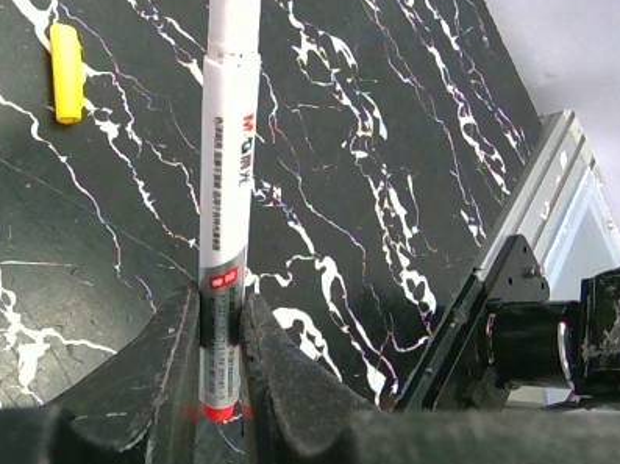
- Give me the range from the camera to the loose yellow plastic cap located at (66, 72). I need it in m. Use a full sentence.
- The photo places the loose yellow plastic cap located at (66, 72) at a depth of 0.254 m.
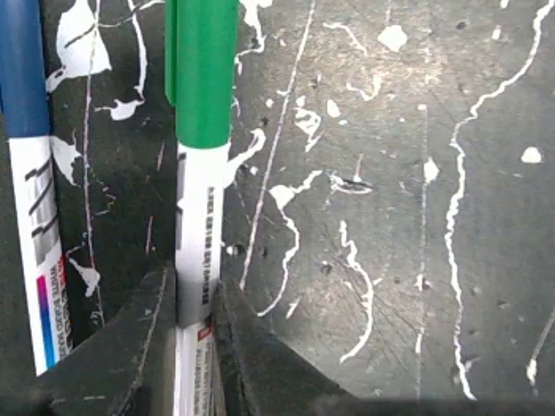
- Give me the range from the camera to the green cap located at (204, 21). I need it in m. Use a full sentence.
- The photo places the green cap located at (204, 21) at a depth of 0.101 m.
